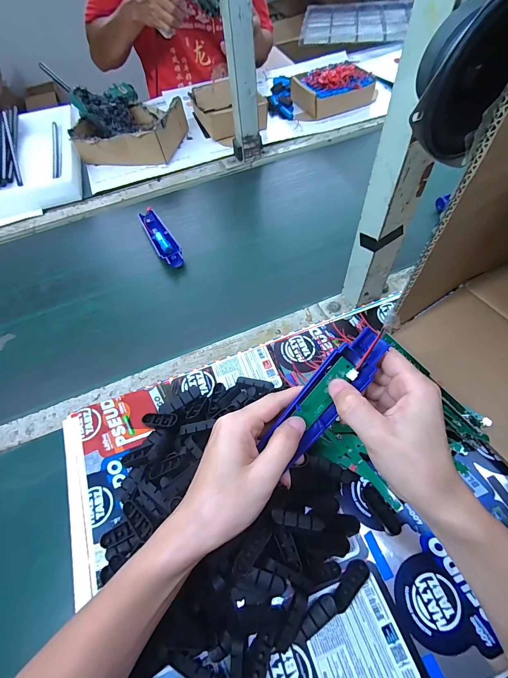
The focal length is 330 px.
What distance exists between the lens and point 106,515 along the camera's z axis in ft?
1.17

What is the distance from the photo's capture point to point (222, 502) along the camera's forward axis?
0.755 feet

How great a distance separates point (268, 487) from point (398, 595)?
0.603 ft

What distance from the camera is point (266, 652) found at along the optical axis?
0.924 feet

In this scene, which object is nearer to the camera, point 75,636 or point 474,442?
point 75,636

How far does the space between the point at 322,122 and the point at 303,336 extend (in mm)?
614

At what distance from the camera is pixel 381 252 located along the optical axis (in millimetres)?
405

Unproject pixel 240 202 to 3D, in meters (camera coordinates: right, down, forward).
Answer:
(-0.028, -0.286, 0.684)

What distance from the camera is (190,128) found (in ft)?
2.68

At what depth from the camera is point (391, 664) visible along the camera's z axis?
0.901ft

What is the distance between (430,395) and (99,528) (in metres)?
0.35

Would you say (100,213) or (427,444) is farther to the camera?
(100,213)

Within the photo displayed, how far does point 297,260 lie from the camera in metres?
0.59

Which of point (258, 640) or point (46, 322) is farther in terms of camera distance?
point (46, 322)

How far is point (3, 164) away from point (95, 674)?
886 mm

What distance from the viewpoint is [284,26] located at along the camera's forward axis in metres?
1.71

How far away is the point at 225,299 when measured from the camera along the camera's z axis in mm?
603

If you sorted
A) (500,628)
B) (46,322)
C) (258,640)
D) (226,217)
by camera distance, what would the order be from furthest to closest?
(226,217)
(46,322)
(258,640)
(500,628)

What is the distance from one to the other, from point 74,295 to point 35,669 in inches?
18.52

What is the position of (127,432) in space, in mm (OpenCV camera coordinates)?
(-156, 115, 401)

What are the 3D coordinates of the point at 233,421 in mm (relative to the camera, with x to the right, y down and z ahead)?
(-16, 64, 253)

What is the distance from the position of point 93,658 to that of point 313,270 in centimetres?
54.4

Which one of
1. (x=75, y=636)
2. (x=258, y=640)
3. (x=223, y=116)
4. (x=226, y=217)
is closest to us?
(x=75, y=636)
